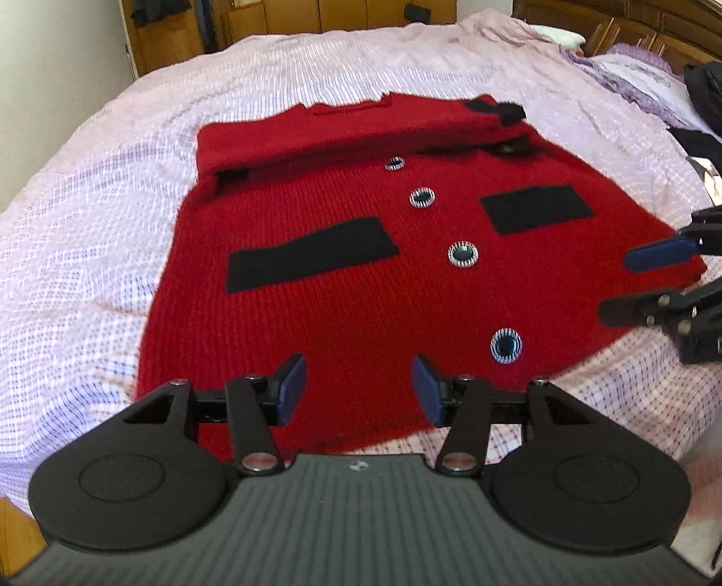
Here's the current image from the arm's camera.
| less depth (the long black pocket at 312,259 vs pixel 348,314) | pixel 348,314 |
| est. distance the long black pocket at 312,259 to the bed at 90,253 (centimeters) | 25 |
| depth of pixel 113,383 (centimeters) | 16 |
